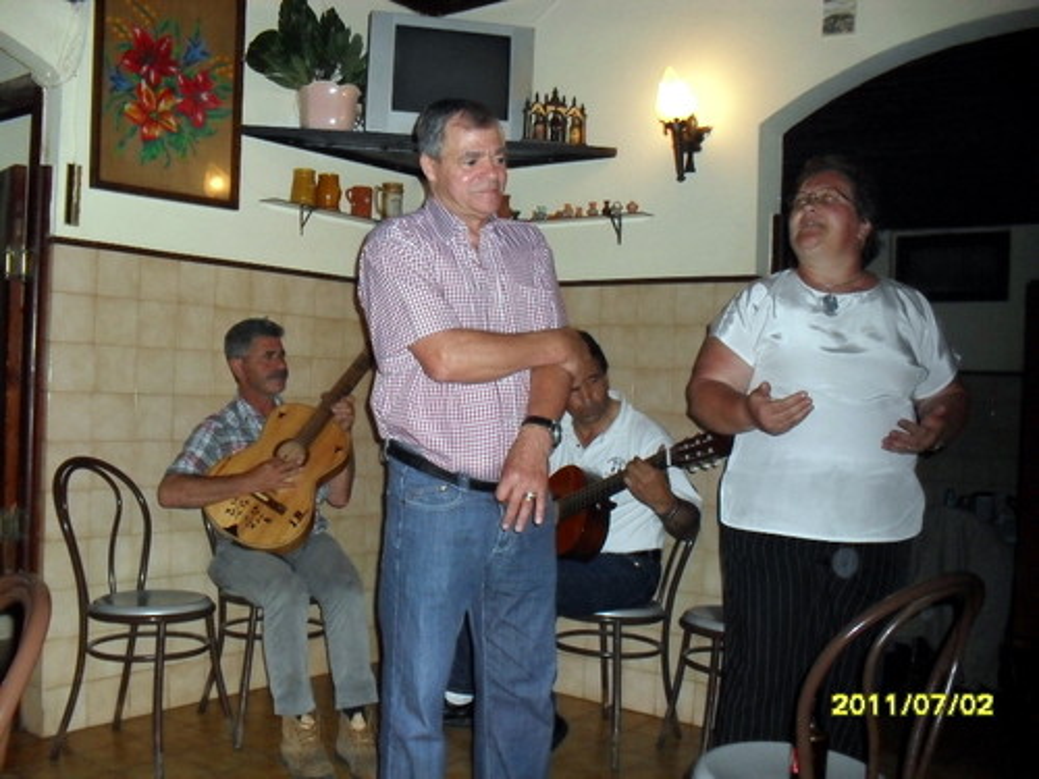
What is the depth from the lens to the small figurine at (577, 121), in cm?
383.8
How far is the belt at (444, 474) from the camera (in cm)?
220.0
